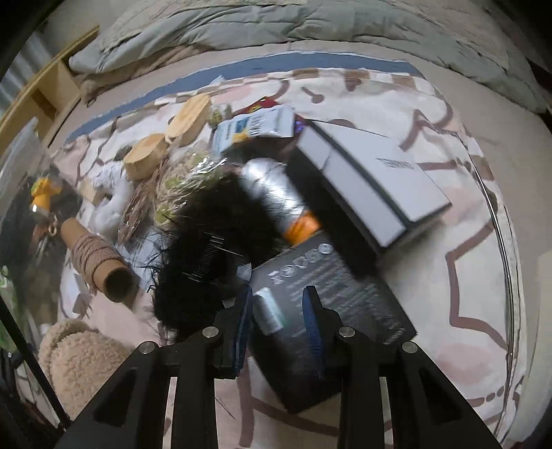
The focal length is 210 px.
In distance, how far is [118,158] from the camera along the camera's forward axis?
0.260 metres

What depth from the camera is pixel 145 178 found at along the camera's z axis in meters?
0.206

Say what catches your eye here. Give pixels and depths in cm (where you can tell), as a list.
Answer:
- white-topped box (372, 180): 9.9 cm
- grey quilt (276, 31)
- silver bottle (276, 193): 16.8 cm
- black printed box (345, 296): 12.5 cm

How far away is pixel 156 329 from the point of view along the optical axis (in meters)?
0.171

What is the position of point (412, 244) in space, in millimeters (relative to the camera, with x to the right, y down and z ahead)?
(125, 7, 171)

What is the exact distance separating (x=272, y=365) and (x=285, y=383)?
0.049 ft

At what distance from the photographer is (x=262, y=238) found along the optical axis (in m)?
0.162

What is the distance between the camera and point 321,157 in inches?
4.75

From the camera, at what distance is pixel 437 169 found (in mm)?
184

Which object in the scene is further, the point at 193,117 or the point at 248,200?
the point at 193,117

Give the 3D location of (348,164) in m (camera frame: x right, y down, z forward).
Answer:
(0.039, -0.039, 0.107)

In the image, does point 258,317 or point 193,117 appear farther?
point 193,117

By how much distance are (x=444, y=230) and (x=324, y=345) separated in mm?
185

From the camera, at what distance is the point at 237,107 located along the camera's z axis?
9.64 inches

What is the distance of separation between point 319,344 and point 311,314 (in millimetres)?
20

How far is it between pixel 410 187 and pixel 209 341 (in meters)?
0.136

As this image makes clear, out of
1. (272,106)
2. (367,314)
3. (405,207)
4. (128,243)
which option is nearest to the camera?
(405,207)

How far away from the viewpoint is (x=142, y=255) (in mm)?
197
